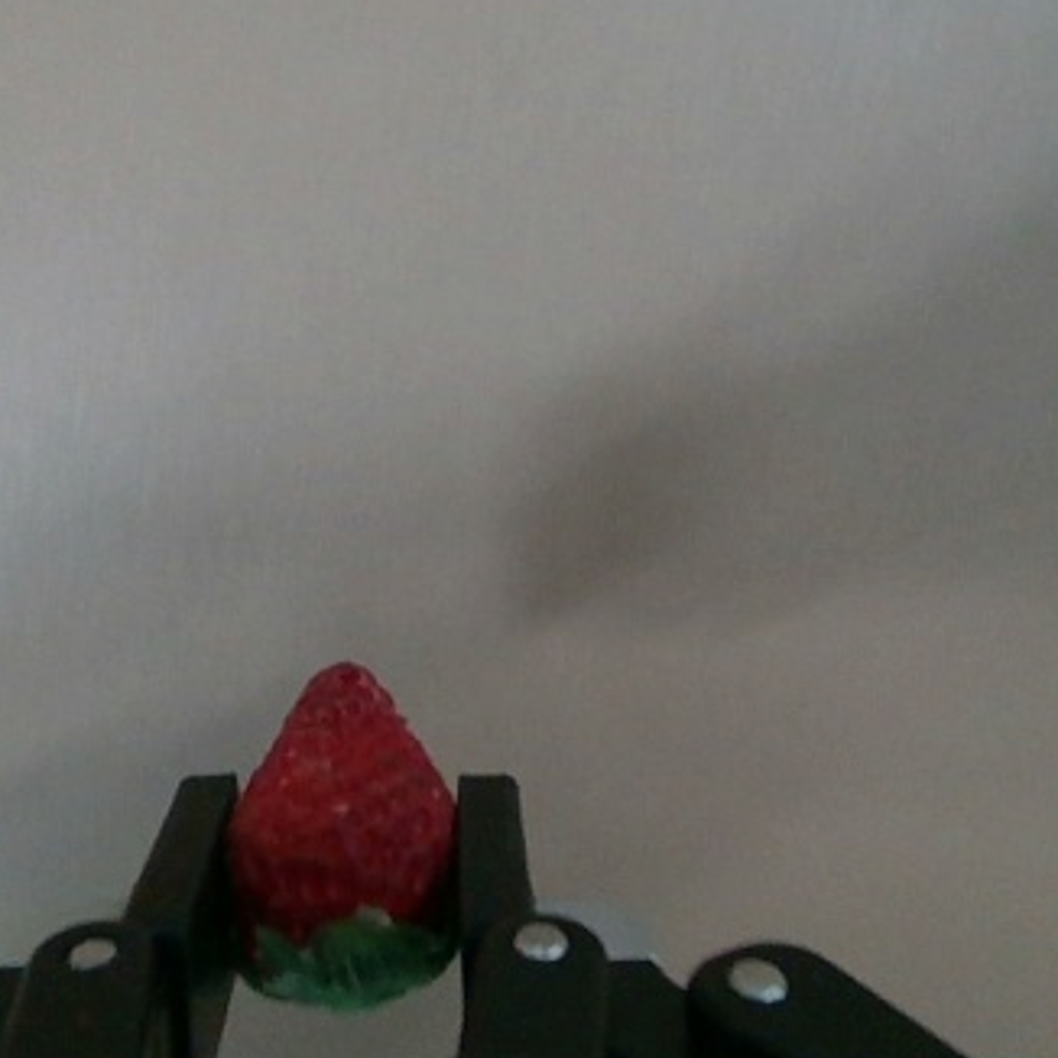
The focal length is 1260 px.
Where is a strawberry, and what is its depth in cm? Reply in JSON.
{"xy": [345, 816], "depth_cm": 14.6}
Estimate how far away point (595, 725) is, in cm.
22.4
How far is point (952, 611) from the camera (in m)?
0.212
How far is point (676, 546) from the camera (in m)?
0.217
